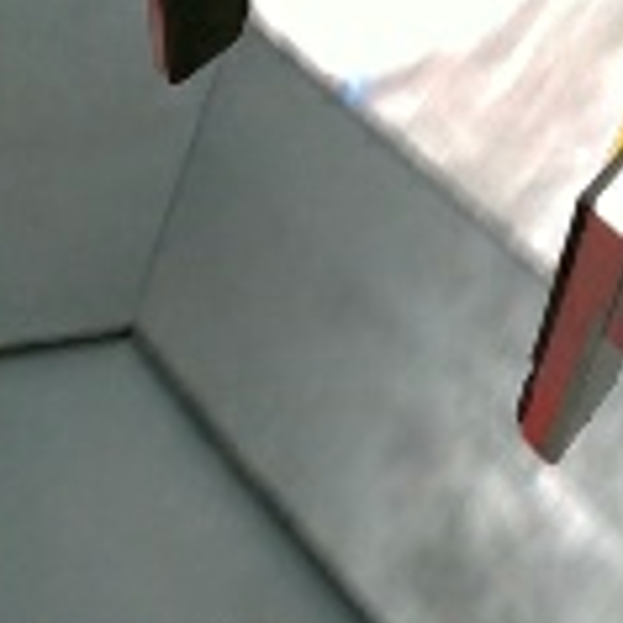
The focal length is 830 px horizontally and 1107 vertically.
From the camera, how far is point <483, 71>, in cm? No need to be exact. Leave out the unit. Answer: 63
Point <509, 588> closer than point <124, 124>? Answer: Yes
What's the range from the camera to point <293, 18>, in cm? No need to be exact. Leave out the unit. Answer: 71
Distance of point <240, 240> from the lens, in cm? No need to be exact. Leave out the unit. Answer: 57
